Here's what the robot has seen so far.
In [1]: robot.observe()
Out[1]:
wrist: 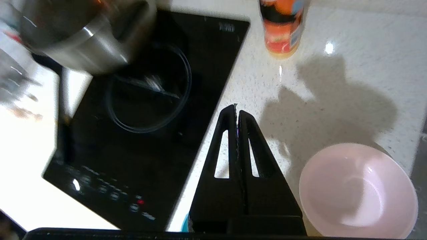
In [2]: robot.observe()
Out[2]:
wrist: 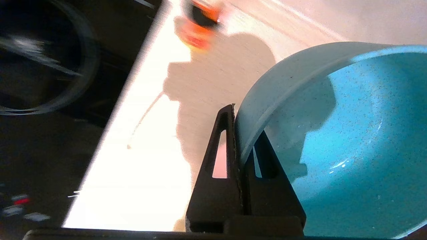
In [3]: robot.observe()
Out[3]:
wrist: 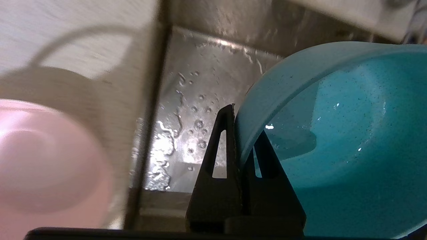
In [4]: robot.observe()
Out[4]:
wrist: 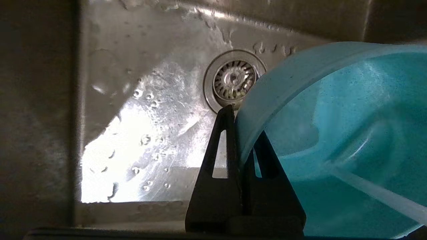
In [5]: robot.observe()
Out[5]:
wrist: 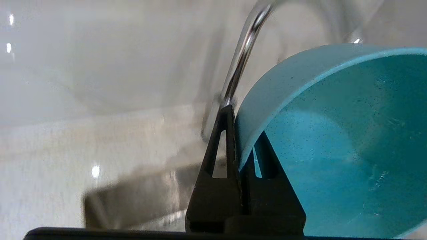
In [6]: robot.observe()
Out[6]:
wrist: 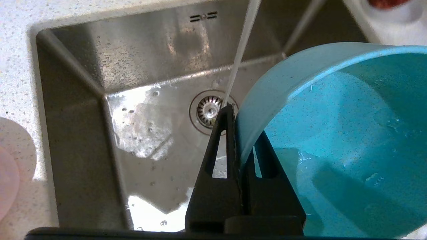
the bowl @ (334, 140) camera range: 16.0 cm.
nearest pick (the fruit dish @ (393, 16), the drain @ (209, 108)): The fruit dish.
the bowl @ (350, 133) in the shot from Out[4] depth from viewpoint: 15.6 cm.
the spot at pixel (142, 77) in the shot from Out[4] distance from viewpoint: 31.1 cm.
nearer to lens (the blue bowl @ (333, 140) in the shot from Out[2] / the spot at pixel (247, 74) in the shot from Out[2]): The blue bowl @ (333, 140) in the shot from Out[2].
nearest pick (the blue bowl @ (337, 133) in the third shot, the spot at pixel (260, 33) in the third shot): The blue bowl @ (337, 133) in the third shot.
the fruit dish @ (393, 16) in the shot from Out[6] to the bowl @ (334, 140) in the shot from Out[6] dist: 32.5 cm.
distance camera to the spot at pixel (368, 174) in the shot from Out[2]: 14.6 cm.
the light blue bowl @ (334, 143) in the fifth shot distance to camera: 16.0 cm.
